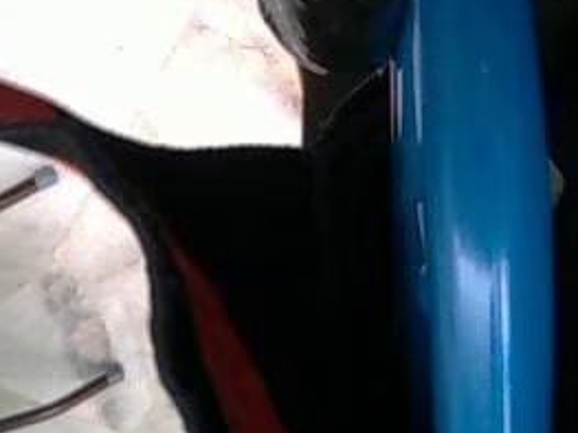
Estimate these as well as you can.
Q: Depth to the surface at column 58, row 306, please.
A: around 110.8 cm
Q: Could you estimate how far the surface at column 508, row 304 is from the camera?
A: around 6.2 cm
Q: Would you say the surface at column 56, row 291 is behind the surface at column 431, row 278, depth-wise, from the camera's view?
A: yes
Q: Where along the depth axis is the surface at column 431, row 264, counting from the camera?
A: around 6.3 cm
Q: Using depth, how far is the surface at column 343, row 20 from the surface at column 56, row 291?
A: around 106.6 cm
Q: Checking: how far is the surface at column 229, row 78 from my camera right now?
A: around 94.2 cm
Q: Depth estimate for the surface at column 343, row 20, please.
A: around 7.1 cm
